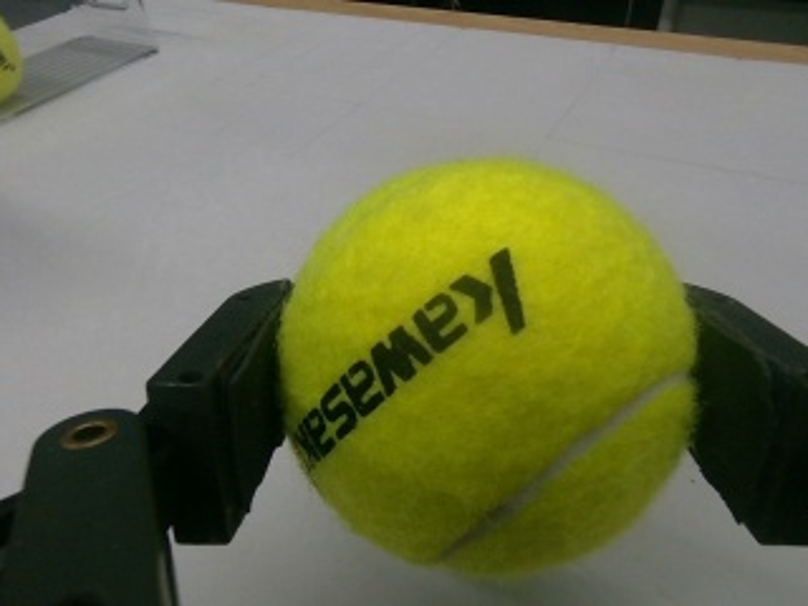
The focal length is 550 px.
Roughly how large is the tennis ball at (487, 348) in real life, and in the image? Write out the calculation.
Real span ≈ 6.0 cm
Opposite edges: (487, 160), (487, 574)
Span in pixels = 574 − 160 = 414 px
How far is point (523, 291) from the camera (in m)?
0.07
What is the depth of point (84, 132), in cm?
32.8
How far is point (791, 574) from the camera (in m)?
0.13
